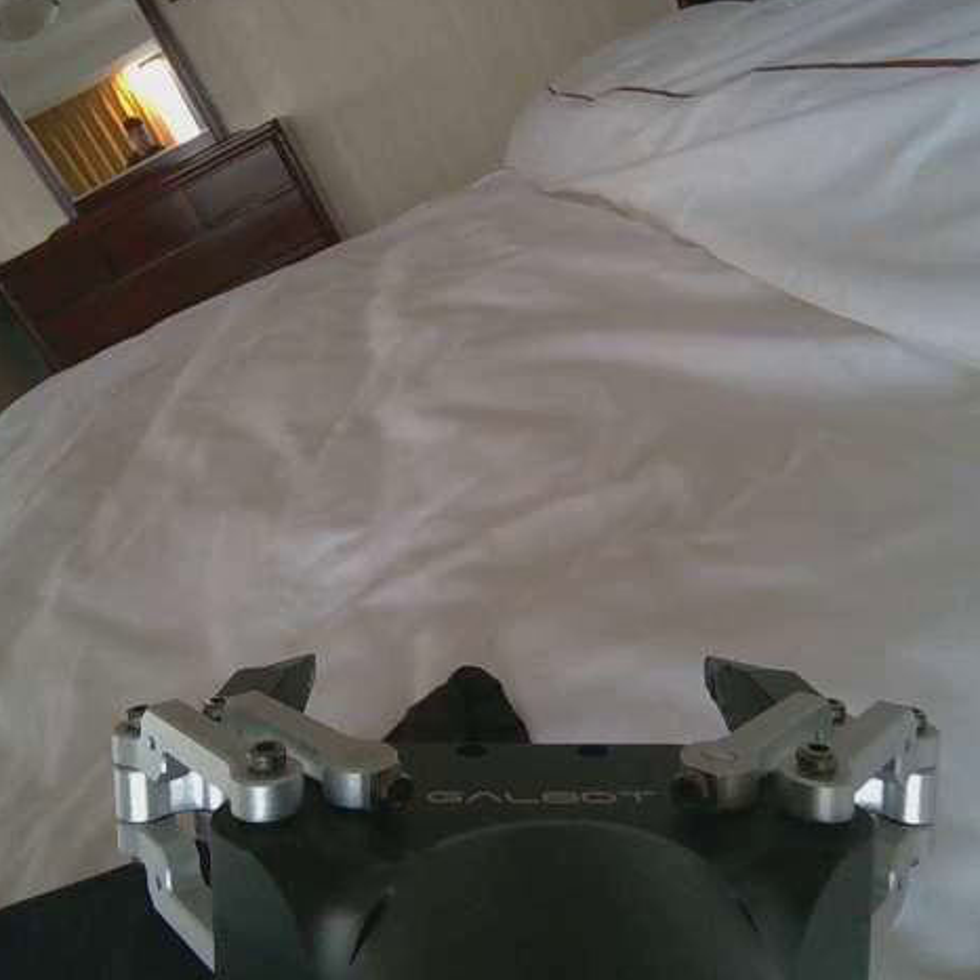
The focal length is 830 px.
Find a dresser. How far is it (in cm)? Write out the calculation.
Location: (209, 223)
Endpoints: (12, 313), (308, 176)
Apparent size = √((308 − 12)² + (313 − 176)²) = 326 px
True size ≈ 117.3 cm
Depth = focal length × true size / apparent size = 830 × 117.3 / 326 = 298.6 cm
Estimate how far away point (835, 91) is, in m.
0.501
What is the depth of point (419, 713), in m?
0.309
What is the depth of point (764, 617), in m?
0.281
